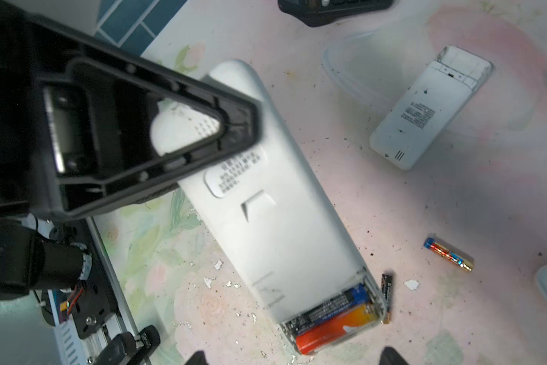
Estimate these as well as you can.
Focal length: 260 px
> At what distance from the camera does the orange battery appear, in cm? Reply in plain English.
The distance from the camera to the orange battery comes out to 11.8 cm.
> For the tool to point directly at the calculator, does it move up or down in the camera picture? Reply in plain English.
For pointing at the calculator, the required shift in the wrist image is up.
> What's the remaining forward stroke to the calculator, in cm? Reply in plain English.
For the fingertips to be even with the calculator, the arm must advance 35.1 cm.
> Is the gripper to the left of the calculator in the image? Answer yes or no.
yes
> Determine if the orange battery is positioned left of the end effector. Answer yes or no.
no
